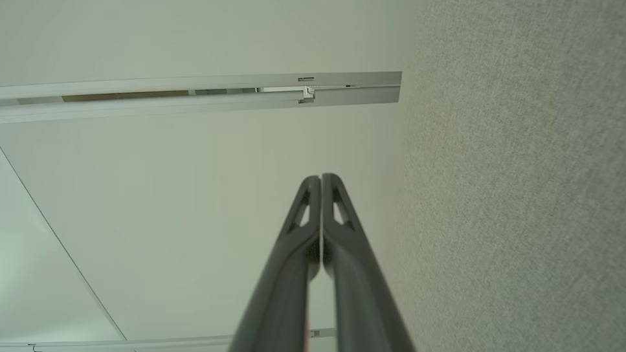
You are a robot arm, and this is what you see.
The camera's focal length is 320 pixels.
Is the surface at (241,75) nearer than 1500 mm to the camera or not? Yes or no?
Yes
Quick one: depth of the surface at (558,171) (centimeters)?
16.2 cm
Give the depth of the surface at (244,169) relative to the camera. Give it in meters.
0.842 m
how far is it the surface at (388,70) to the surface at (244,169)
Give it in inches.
17.1 in
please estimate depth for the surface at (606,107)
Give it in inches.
5.3 in
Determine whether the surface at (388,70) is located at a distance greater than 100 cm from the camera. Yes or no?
No
